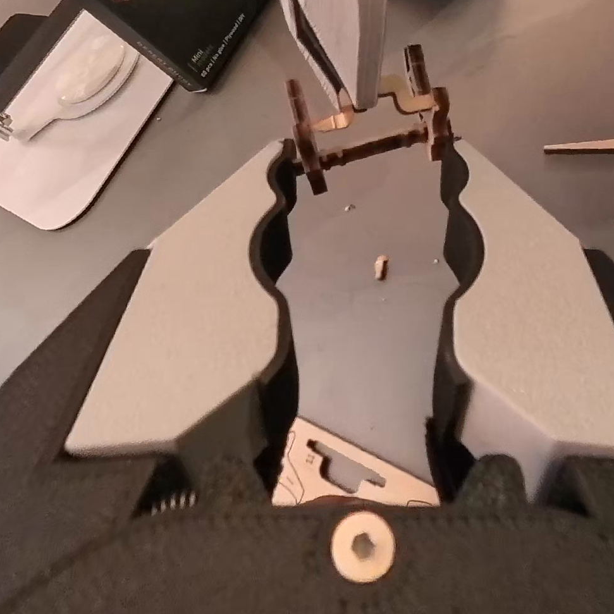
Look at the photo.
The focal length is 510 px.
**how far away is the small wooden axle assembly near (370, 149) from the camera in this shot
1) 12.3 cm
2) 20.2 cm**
1

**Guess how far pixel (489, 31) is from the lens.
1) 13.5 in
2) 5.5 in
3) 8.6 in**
3

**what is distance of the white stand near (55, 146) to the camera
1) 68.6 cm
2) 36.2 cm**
2

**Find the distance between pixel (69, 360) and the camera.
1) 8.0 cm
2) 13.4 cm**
1

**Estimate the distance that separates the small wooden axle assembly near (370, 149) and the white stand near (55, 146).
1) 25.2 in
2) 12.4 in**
2

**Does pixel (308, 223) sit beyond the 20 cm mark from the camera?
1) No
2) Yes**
2

